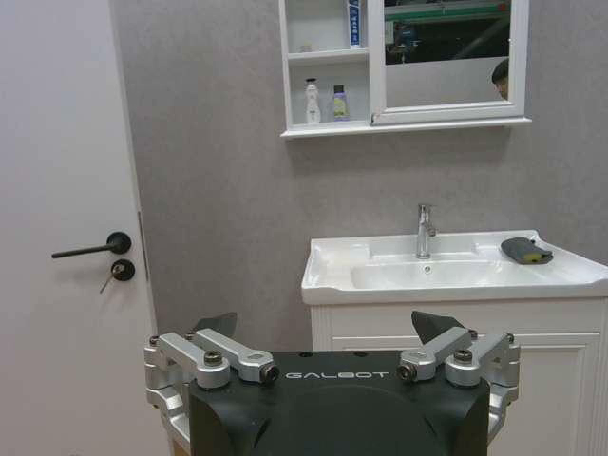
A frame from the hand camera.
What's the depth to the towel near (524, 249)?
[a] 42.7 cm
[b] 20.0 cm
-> [b] 20.0 cm
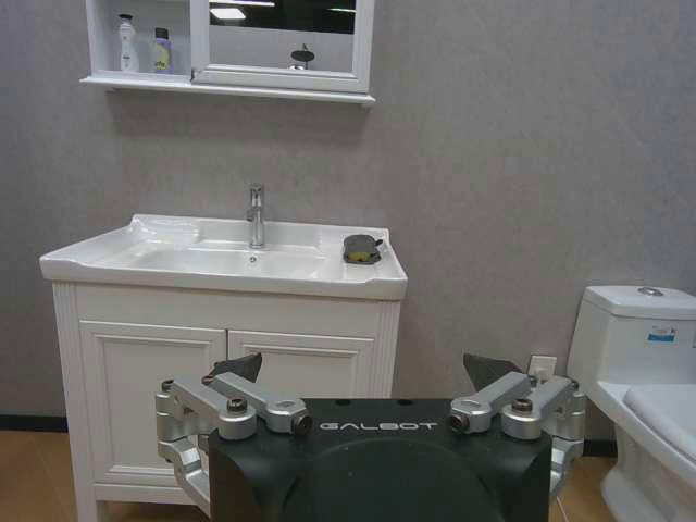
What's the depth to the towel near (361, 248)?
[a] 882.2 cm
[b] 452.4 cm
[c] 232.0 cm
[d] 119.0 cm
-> [d] 119.0 cm
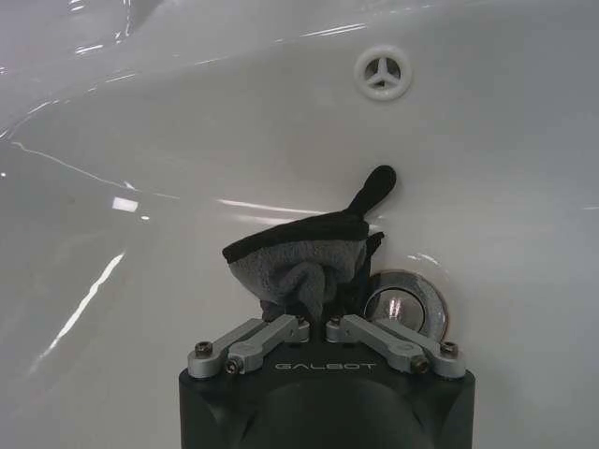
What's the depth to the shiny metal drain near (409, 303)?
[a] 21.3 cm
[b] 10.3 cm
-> [a] 21.3 cm
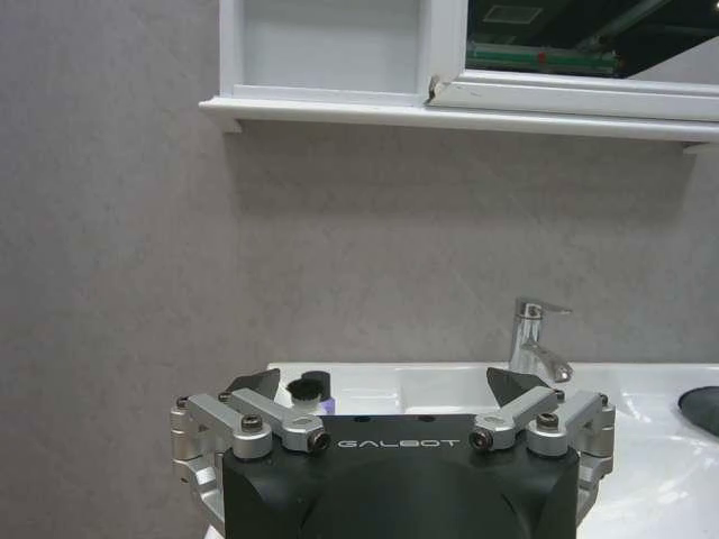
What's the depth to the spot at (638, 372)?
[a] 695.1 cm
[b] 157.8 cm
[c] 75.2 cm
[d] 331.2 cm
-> [c] 75.2 cm
